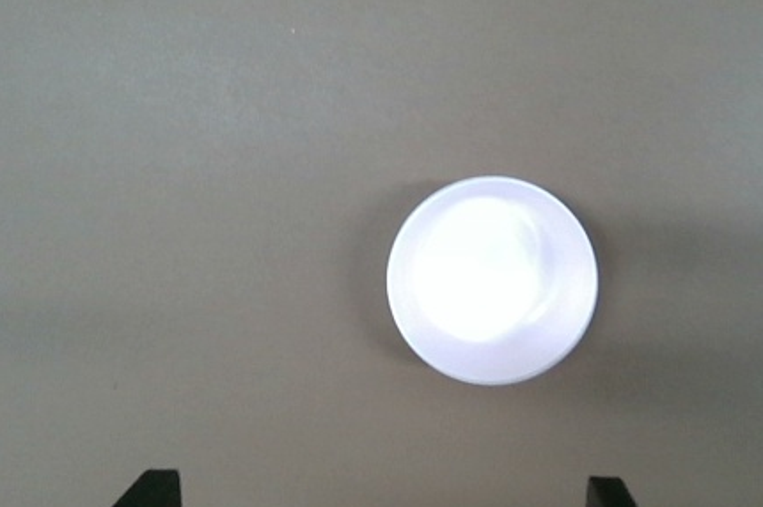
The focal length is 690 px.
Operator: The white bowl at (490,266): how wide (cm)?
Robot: About 12.3 cm across.
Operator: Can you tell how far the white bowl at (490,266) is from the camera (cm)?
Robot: About 42.8 cm from the camera.
